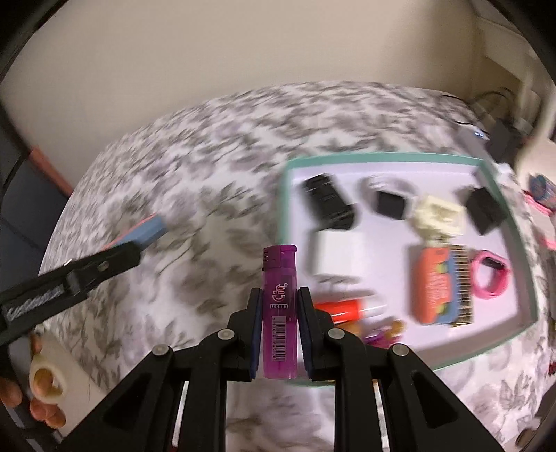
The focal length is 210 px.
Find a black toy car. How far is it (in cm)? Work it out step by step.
Location: (328, 202)
Edge pixels: (314, 211), (341, 197)
Apparent size = √((341 - 314)² + (211 - 197)²) = 30 px
Physical size ≈ 3.0 cm
Distance = focal length · physical size / apparent size = 210 · 3.0 / 30 = 21.0 cm
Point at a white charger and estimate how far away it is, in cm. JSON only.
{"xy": [339, 254], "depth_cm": 17.2}
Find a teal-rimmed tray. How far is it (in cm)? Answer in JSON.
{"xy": [382, 158], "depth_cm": 21.9}
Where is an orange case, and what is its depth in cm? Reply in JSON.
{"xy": [434, 282], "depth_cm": 14.2}
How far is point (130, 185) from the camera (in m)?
0.357
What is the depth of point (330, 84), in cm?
37.8
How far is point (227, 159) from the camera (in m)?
0.311
